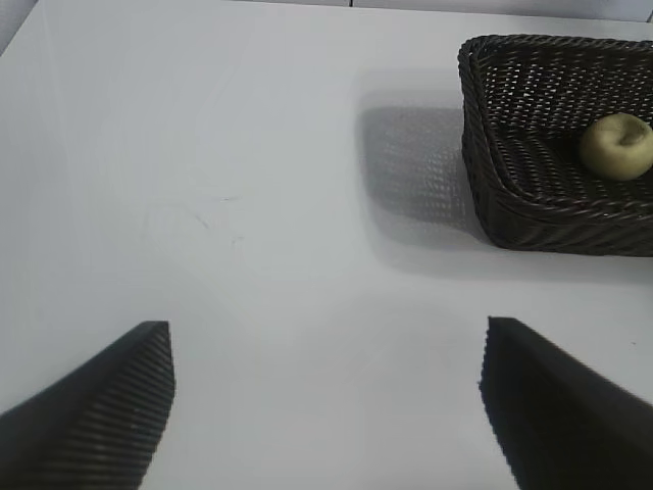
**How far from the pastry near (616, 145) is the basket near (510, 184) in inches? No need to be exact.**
about 7 inches

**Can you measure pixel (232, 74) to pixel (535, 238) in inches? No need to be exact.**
about 13 inches

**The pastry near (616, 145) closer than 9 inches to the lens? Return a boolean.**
false

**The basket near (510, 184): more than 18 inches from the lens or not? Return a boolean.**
false

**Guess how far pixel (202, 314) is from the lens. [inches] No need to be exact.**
about 14 inches

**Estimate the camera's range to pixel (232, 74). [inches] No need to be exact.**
about 21 inches

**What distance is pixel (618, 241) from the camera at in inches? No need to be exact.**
about 16 inches

